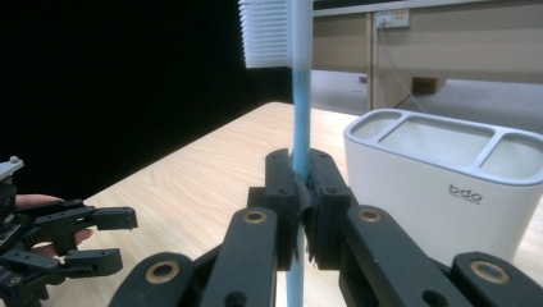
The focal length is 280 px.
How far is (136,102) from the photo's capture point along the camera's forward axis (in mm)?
1016

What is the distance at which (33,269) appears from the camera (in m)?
0.216

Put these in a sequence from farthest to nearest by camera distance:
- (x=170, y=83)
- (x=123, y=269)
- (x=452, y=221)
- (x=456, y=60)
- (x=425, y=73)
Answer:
(x=425, y=73)
(x=456, y=60)
(x=170, y=83)
(x=123, y=269)
(x=452, y=221)

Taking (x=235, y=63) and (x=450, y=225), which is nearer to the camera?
(x=450, y=225)

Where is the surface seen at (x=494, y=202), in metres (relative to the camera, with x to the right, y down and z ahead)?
(0.151, 0.033, 0.186)

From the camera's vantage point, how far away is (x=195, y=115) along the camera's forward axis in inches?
49.26

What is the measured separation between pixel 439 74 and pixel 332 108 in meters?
0.828

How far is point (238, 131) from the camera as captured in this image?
1.929 feet

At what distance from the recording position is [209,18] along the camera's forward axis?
123.1 centimetres

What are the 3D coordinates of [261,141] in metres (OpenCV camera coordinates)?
(-0.017, -0.023, 0.532)

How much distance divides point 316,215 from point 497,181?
164mm

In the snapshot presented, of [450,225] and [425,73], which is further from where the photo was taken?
[425,73]

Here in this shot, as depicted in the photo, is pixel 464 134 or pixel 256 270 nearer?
pixel 256 270

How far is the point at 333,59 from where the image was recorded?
1799 millimetres

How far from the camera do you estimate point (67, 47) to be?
807 mm

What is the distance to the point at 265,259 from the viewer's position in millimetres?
57

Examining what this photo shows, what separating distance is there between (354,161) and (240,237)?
0.722 feet

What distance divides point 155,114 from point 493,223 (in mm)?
1099

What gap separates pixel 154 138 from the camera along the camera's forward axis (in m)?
1.099

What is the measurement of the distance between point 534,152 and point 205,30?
125.1 cm

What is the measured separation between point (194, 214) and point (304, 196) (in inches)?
12.79

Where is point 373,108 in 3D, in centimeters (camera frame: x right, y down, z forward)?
(64.9, -28.7, 176.3)

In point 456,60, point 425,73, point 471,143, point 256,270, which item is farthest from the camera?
point 425,73
